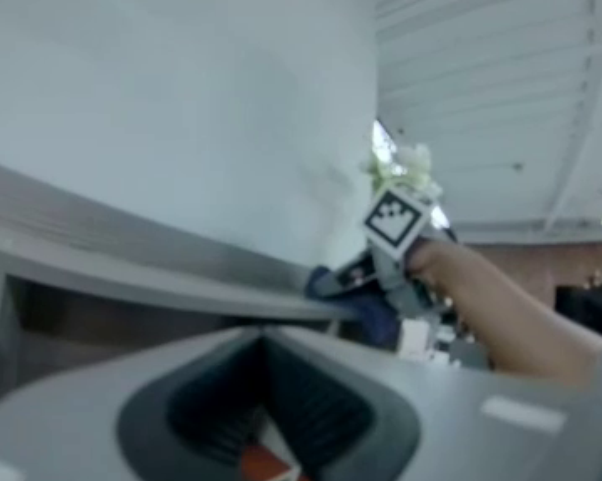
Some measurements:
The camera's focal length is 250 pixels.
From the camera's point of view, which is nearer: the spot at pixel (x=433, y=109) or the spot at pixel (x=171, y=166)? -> The spot at pixel (x=171, y=166).
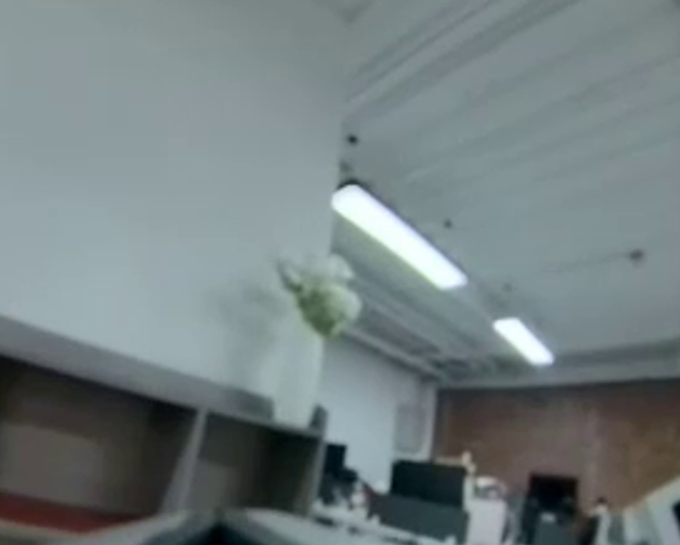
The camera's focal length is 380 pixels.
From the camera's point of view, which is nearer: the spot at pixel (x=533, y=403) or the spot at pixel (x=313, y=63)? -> The spot at pixel (x=313, y=63).
